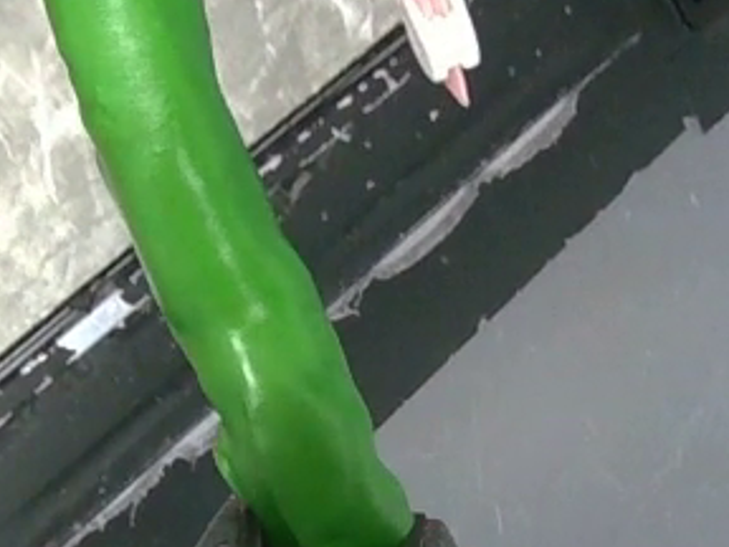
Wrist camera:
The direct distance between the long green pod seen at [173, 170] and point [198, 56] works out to 12 mm.
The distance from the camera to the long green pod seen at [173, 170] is 117 mm.
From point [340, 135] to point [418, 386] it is 111 mm.
